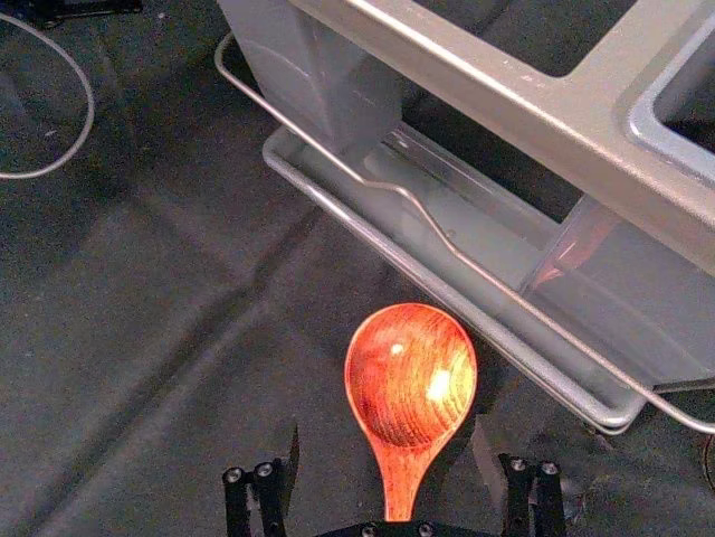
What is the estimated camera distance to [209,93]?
0.299 m

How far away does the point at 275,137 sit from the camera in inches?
10.24

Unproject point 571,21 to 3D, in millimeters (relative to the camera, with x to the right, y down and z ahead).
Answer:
(142, -164, 288)

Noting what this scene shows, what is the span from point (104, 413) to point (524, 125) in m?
0.251

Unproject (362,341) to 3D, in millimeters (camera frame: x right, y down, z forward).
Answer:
(3, 34, 208)

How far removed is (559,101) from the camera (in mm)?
81

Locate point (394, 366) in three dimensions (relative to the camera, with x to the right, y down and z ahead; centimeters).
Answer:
(1.8, 4.5, 20.5)

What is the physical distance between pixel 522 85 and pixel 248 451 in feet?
0.681

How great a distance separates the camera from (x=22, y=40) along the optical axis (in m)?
0.335

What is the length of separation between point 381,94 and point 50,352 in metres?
0.233

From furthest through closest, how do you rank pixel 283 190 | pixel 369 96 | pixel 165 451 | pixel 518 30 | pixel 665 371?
pixel 518 30 → pixel 283 190 → pixel 165 451 → pixel 369 96 → pixel 665 371

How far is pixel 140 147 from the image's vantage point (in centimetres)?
29.1

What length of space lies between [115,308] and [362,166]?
16.7 centimetres

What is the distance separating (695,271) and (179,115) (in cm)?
29.8

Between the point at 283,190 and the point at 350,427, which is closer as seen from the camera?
the point at 350,427

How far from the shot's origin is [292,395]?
0.229 m

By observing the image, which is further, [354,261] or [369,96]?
[354,261]

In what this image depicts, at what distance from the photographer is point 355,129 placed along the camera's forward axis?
0.194 metres

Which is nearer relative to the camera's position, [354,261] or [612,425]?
[612,425]

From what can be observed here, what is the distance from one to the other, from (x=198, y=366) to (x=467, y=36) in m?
0.211

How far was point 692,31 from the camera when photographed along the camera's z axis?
8.0 cm

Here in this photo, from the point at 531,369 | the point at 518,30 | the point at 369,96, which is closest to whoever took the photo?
the point at 369,96

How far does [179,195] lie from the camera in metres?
0.276
